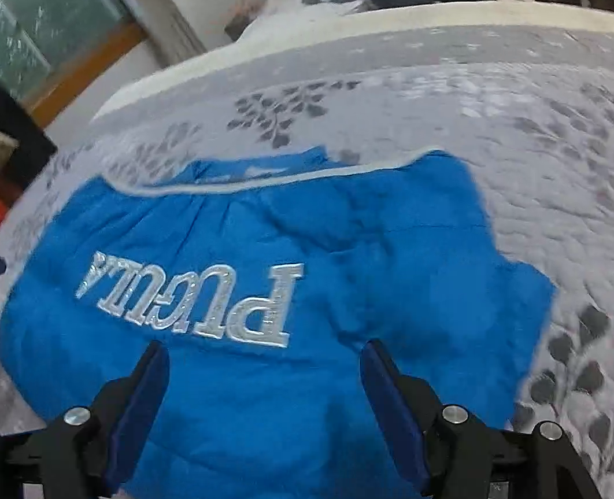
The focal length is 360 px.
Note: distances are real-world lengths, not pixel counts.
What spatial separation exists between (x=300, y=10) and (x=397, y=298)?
2.24m

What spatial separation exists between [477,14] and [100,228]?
2.151ft

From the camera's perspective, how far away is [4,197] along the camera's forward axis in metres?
1.02

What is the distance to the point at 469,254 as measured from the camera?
167 mm

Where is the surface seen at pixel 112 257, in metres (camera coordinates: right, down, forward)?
(-0.177, 0.007, 0.291)

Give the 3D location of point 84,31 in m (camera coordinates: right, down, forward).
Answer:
(-1.271, -1.319, 1.509)

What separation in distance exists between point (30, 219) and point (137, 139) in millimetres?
302

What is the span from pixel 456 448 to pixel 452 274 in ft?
0.35

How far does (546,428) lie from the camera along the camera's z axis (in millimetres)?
68

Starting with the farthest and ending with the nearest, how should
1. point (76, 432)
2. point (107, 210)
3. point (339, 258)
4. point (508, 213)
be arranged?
point (107, 210) → point (508, 213) → point (339, 258) → point (76, 432)

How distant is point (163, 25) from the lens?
5.799 feet

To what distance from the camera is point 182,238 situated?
0.901 ft

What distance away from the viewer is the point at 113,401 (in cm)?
7.7

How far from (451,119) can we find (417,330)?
25.3 cm

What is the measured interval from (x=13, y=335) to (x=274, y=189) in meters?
0.30

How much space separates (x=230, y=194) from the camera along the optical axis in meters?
0.29

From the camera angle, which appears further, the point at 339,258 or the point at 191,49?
the point at 191,49

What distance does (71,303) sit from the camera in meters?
0.27

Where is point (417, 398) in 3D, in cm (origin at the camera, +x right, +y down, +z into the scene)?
(3.0, 3.9, 8.6)

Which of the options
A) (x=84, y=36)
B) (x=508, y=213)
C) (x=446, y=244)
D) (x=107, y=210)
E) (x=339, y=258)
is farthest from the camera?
(x=84, y=36)

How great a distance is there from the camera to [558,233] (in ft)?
0.69

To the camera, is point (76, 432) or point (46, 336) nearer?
point (76, 432)

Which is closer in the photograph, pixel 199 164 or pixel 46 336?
pixel 46 336
